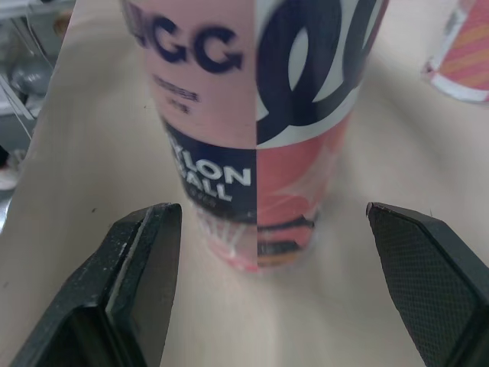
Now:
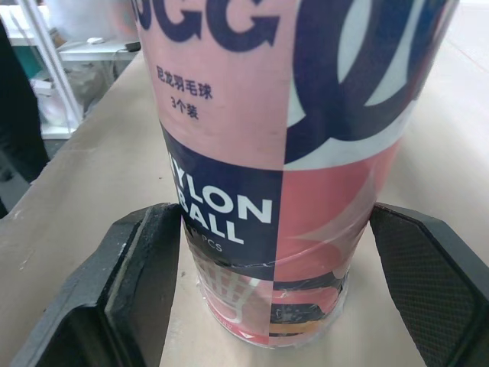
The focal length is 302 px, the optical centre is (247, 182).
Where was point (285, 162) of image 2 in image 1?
moved
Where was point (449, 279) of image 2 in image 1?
on the gripper
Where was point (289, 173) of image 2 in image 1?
moved
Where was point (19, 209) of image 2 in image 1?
[36, 149]
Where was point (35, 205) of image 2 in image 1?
[48, 144]
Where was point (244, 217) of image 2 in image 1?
moved
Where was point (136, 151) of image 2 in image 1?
[117, 89]
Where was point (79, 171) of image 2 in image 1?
[73, 113]
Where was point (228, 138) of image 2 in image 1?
moved
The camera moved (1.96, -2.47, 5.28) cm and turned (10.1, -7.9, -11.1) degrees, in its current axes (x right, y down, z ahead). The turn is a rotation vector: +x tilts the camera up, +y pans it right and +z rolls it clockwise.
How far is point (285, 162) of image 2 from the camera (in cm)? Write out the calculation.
Match in image 1: it moved, so can't triangulate
Depth by eye ≈ 5.7 cm
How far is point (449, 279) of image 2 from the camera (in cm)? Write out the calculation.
Match in image 1: it moves with the camera, so can't triangulate
Depth by eye ≈ 6.2 cm
